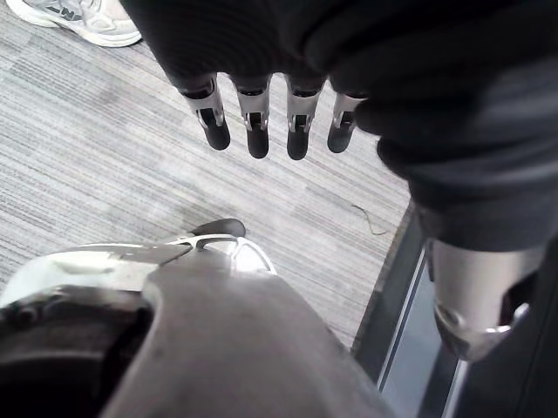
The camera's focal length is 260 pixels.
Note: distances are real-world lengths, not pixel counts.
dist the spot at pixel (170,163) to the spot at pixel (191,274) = 47.8 centimeters
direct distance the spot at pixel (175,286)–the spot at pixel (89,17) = 70.4 centimeters
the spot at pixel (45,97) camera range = 51.6 centimeters
